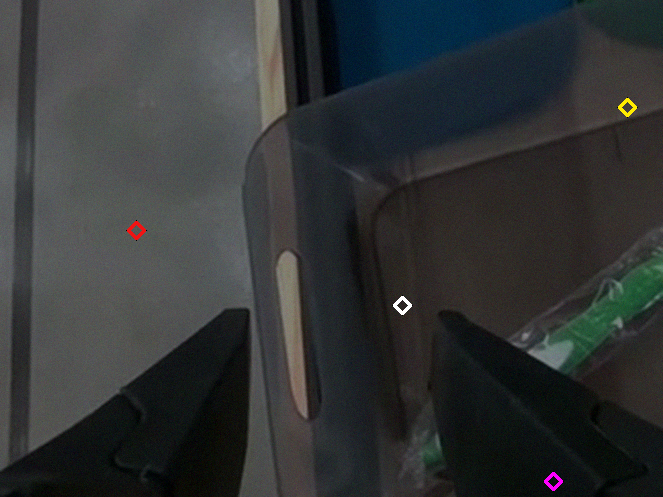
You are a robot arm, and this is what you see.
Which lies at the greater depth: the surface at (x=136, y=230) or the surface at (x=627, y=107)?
the surface at (x=136, y=230)
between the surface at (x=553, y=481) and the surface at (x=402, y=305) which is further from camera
the surface at (x=402, y=305)
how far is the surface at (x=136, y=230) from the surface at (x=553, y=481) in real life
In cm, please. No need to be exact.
155 centimetres
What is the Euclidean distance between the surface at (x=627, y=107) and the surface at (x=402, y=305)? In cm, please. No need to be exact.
11 centimetres
